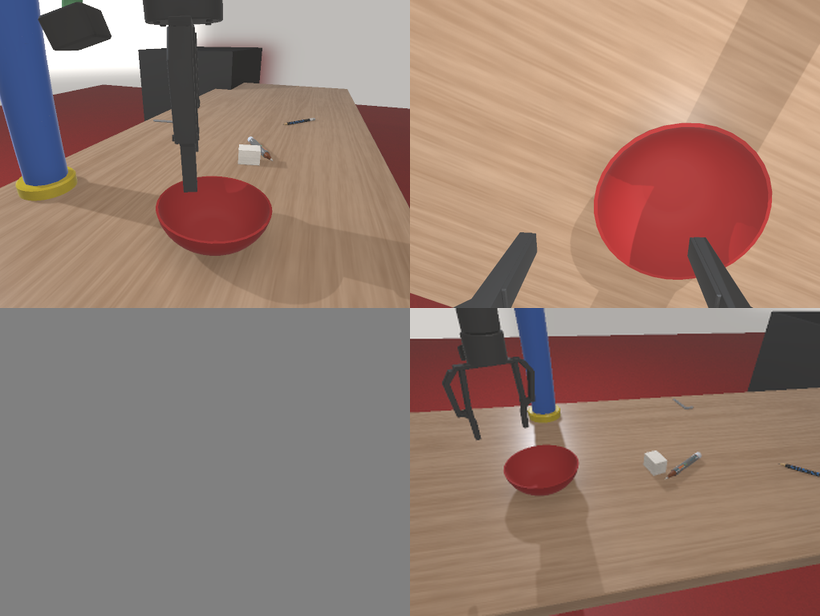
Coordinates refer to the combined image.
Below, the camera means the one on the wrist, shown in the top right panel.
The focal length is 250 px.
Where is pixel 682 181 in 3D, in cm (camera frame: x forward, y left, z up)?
(24.3, -6.6, -2.6)

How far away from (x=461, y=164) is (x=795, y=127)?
0.319 m

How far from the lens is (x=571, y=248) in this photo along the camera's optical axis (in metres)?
0.276

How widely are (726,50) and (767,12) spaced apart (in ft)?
0.132

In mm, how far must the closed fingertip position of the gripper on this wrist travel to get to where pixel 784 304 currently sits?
290

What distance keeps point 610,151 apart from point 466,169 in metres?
0.144

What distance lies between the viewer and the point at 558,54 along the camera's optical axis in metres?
0.214

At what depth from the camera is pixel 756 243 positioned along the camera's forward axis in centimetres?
26.7

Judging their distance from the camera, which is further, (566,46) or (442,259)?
(442,259)

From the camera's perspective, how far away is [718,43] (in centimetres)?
20.8

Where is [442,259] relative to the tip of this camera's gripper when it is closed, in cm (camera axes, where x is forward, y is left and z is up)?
(16.1, 19.4, -7.4)

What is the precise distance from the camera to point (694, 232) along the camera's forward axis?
0.248m

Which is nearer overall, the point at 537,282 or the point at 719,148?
the point at 719,148

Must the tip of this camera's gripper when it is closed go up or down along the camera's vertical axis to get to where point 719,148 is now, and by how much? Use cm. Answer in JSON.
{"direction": "up", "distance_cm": 4.9}

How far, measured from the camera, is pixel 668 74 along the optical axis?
217 mm

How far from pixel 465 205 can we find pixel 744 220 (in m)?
0.274

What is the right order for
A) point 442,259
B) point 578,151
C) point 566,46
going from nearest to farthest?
point 566,46, point 578,151, point 442,259

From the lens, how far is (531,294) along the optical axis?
29.8cm

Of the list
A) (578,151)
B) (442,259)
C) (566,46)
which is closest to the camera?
(566,46)

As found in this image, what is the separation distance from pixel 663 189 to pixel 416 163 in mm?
246

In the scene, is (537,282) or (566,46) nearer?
(566,46)

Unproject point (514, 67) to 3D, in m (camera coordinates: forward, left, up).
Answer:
(0.218, 0.087, 0.076)

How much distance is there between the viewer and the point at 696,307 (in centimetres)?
29.7

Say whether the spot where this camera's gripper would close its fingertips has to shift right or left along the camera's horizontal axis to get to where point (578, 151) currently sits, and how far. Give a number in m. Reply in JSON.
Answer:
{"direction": "left", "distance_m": 0.034}

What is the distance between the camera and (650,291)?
11.48 inches

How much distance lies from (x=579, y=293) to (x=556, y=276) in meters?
0.034

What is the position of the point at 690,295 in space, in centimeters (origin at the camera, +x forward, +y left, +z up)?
(29.2, -8.8, -16.4)
